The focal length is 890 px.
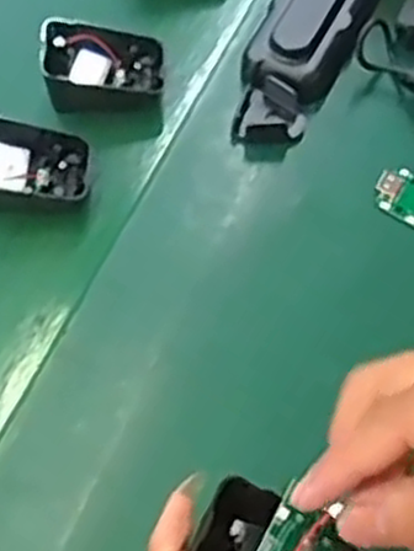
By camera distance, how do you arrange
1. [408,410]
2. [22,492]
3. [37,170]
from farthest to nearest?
1. [37,170]
2. [22,492]
3. [408,410]

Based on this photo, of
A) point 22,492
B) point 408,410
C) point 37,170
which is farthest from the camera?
point 37,170

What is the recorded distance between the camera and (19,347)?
1.475ft

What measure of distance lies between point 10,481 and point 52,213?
0.142m

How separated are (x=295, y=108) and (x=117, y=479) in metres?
0.226

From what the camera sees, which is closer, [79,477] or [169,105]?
[79,477]

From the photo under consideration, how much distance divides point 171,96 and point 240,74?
45 mm

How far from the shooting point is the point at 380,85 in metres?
0.524

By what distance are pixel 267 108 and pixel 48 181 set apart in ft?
0.430

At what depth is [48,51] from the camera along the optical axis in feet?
1.575

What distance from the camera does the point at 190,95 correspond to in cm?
53.3

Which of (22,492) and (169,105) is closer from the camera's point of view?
(22,492)

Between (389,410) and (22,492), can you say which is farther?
(22,492)

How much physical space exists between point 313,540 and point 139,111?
292 mm

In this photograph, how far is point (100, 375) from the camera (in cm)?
43.4

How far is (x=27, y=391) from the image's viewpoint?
0.431 m

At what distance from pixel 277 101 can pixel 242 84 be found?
0.026 metres

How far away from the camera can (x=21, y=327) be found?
0.455 meters

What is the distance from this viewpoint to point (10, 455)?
1.347 feet

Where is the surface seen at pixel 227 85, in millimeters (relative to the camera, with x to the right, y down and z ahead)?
(12, -112, 518)

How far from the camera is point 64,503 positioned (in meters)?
0.403

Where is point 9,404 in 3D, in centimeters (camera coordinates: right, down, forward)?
(-9.4, 6.1, 43.5)

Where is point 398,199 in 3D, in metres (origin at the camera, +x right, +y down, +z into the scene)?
(0.104, -0.041, 0.480)
